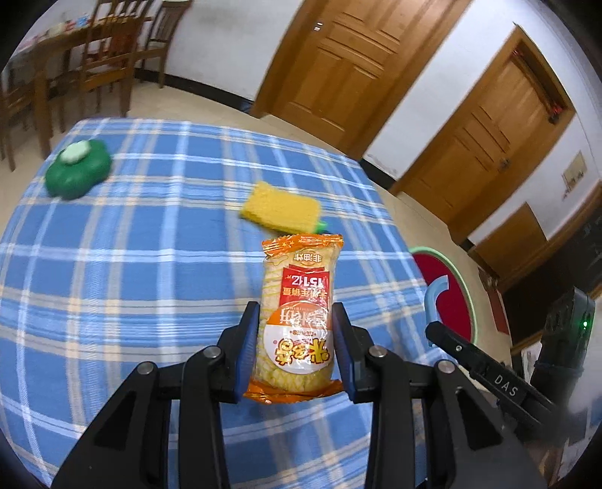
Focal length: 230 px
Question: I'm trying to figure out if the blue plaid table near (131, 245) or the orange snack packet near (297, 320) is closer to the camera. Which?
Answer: orange snack packet

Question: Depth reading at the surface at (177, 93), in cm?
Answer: 148.9

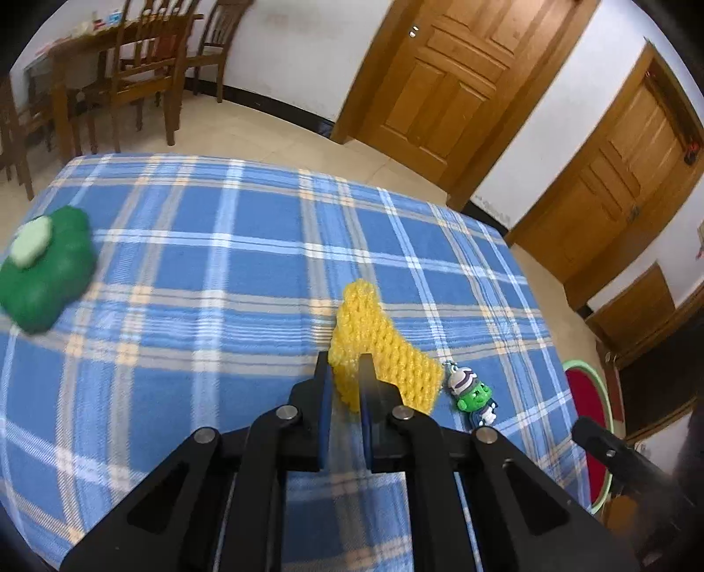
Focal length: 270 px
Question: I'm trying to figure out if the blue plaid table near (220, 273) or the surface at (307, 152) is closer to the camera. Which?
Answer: blue plaid table near (220, 273)

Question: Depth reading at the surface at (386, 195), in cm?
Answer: 27.6

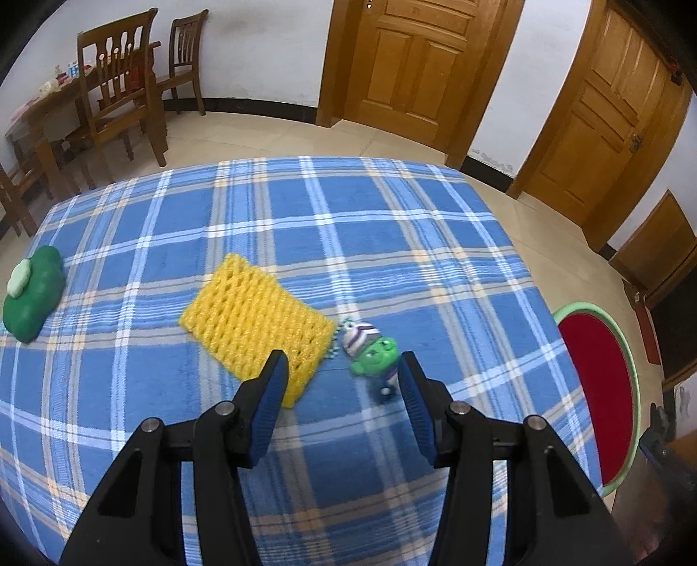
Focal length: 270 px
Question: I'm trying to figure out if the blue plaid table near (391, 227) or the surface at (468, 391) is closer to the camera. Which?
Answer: surface at (468, 391)

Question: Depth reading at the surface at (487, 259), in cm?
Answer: 21.3

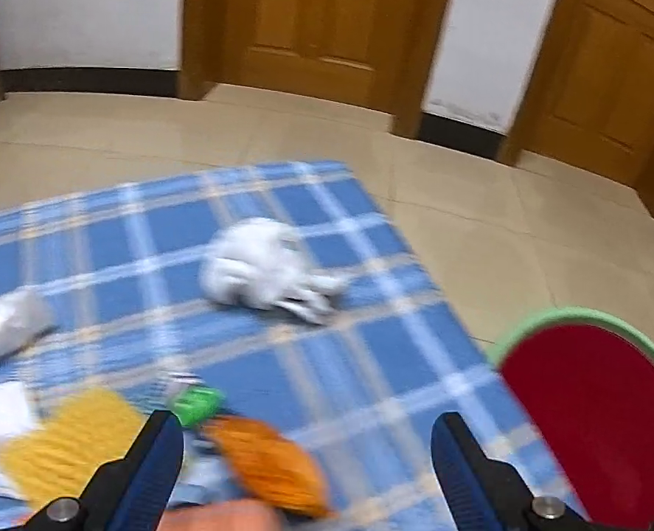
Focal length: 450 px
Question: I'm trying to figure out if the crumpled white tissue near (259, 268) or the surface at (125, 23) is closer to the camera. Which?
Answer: crumpled white tissue near (259, 268)

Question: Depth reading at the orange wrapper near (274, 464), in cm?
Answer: 18.1

